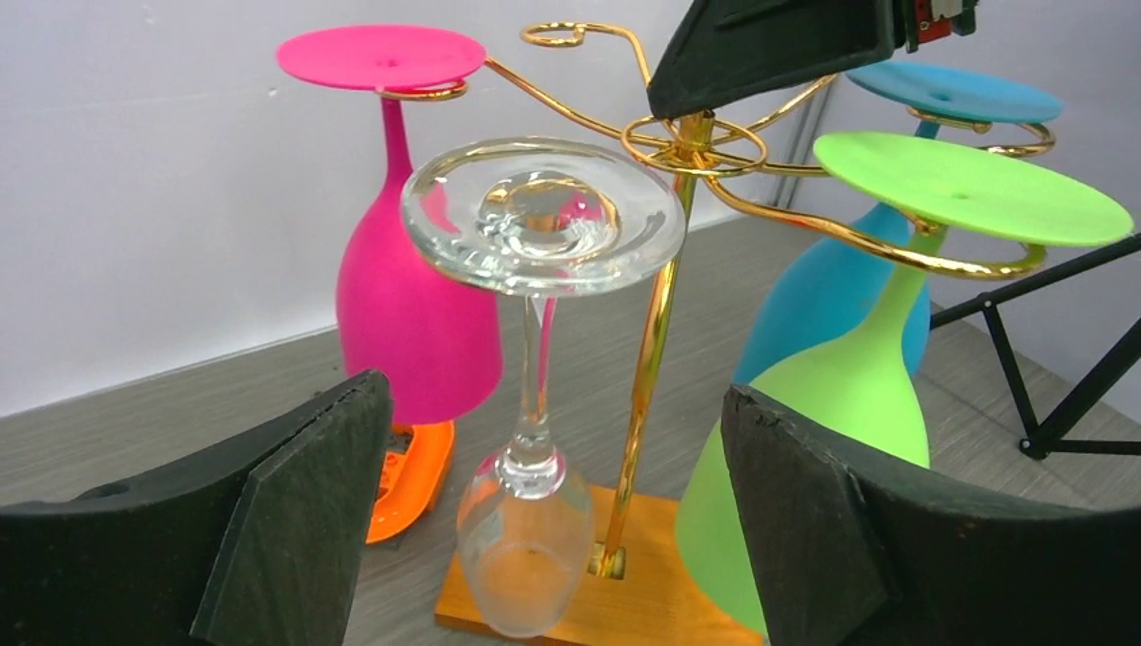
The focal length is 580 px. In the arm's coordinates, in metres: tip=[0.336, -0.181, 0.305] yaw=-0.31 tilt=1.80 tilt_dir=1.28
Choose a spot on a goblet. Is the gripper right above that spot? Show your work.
Goblet: pixel (560, 221)
Where the gripper would land: (558, 396)
Gap right in the picture ≈ -0.002 m
Gap up in the picture ≈ 0.015 m
Picture right, in the arm's axes = (cos(yaw), sin(yaw)) = (cos(-0.31), sin(-0.31)) = (0.952, -0.305)
Picture up, in the arm's axes = (-sin(yaw), cos(yaw)) = (0.305, 0.952)
Move = gap right × picture right + gap up × picture up = -0.002 × (0.952, -0.305) + 0.015 × (0.305, 0.952) = (0.003, 0.015) m
New position = tip + move = (0.336, -0.181) + (0.003, 0.015) = (0.339, -0.166) m
Length of the move = √(0.003² + 0.015²) = 0.015 m
Lined up (within 0.02 m)? 0.015 < 0.02, so yes
